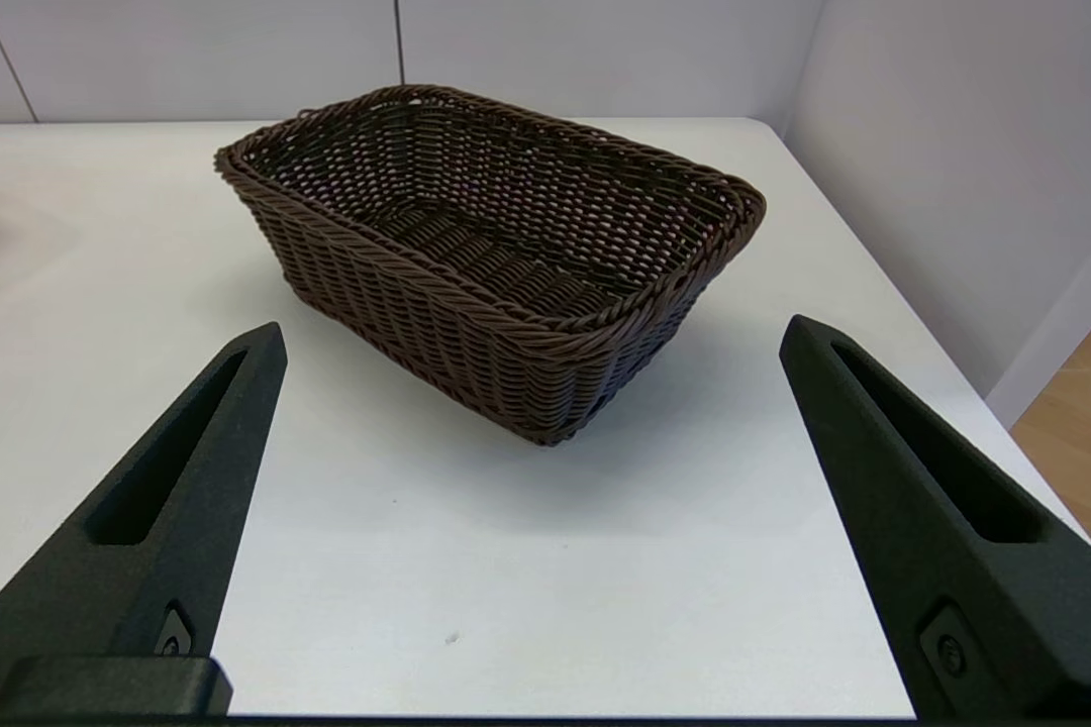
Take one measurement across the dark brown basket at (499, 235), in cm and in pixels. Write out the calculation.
Actual span: about 21.1 cm
Edge pixels: (384, 352), (536, 113)
Span in the image = sqrt((536 - 384)^2 + (352 - 113)^2) = 283 px
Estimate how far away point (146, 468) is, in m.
0.09
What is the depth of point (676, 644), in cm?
30.4
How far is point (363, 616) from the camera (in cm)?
31.8
